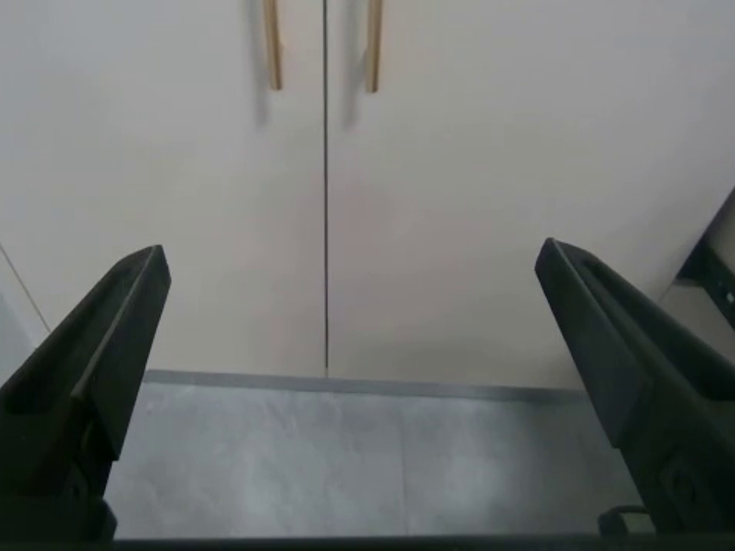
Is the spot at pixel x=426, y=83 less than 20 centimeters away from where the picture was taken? no
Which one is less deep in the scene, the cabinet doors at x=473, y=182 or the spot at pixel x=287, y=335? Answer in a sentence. Pretty sure it's the cabinet doors at x=473, y=182.
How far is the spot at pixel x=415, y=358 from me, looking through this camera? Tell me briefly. Approximately 66 centimeters.
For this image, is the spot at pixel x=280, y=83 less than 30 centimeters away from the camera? no
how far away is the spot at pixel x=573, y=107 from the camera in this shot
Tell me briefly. 44 centimeters.
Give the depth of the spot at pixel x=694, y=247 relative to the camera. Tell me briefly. 56 centimeters, roughly.
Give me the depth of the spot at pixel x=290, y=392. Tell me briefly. 76 centimeters, roughly.
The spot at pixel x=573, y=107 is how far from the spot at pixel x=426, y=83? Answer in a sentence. The distance is about 13 centimeters.
